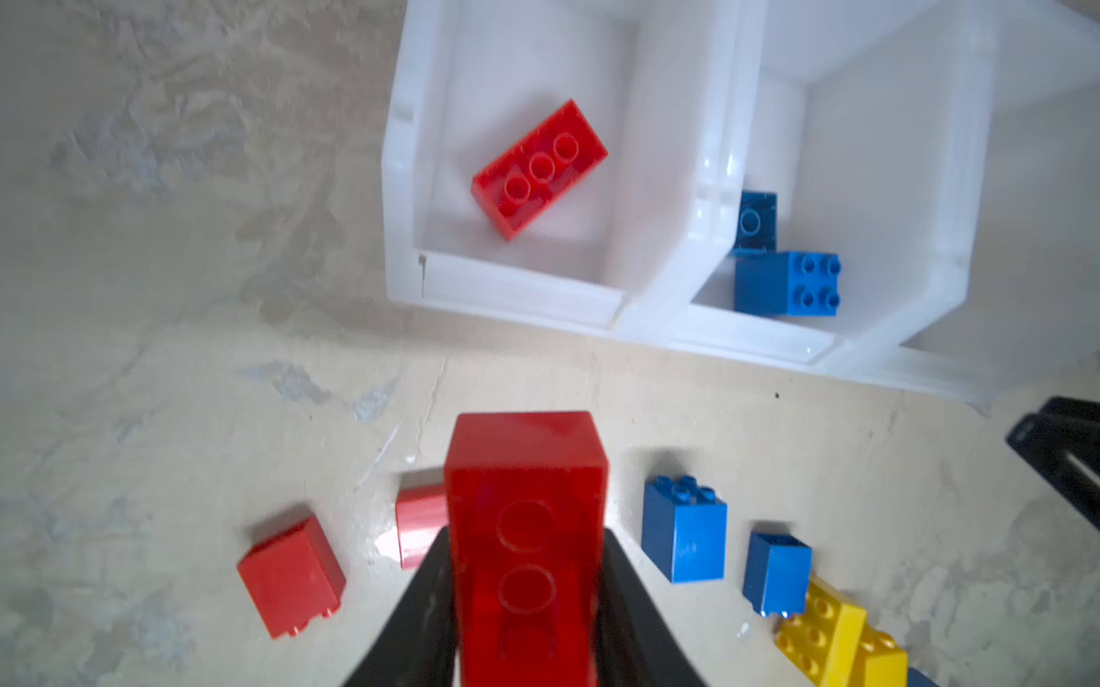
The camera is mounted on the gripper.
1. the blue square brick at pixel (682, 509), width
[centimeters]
The blue square brick at pixel (682, 509): about 4.4cm.
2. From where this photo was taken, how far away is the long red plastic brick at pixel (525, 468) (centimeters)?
That's 6.9cm.
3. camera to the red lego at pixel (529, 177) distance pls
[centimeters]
It's 18.9cm away.
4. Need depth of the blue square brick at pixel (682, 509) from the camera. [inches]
Its depth is about 7.9in.
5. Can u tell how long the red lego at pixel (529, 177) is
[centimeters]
I'd say 6.6cm.
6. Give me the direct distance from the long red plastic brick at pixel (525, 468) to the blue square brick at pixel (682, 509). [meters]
0.166m or so.
